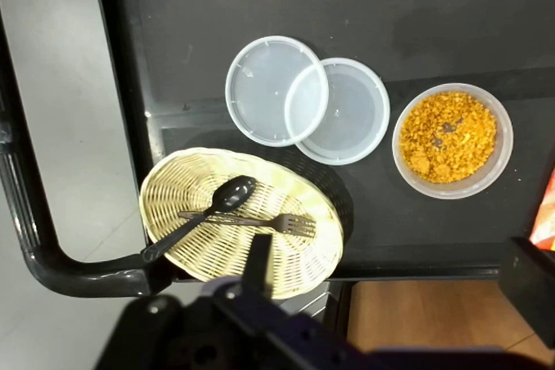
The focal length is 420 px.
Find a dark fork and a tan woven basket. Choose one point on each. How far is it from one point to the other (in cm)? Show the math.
Dark fork: pixel (292, 224), depth ~ 51.2 cm
Tan woven basket: pixel (313, 251), depth ~ 50.6 cm
Difference in the image plane ~ 4.1 cm
Depth difference = 51.2 - 50.6 = 0.6 cm
Straight-line distance = sqrt(difference in the image plane**2 + depth difference**2) = sqrt(4.1**2 + 0.6**2) = 4.1 cm
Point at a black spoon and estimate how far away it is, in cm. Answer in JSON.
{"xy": [231, 194], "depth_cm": 50.8}
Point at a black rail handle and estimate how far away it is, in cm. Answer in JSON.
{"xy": [9, 158], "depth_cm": 42.4}
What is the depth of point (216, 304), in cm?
10.8
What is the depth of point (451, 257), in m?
0.505
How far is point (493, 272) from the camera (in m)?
0.493
